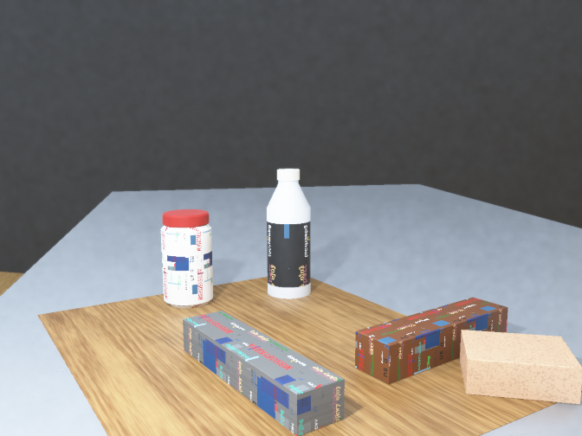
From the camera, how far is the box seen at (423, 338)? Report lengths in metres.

0.531 m

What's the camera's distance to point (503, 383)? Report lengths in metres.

0.484 m

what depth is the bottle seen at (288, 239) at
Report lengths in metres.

0.745 m

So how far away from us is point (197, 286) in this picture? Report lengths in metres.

0.714 m

